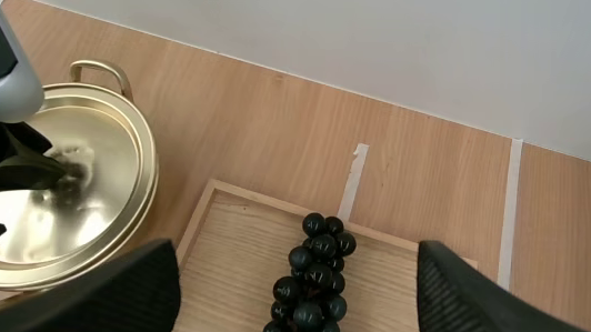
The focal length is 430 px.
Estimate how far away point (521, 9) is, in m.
0.325
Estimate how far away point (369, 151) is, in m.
0.457
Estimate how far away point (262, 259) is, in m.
0.391
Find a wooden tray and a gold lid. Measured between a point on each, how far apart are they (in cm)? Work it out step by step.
Wooden tray: pixel (240, 237), depth ≈ 39.7 cm
Gold lid: pixel (66, 229), depth ≈ 32.4 cm
Gap in the image plane ≈ 11.7 cm
Depth gap = 39.7 - 32.4 = 7.3 cm
Straight-line distance = √(gap in the image plane² + depth gap²) = √(11.7² + 7.3²) = 13.8 cm
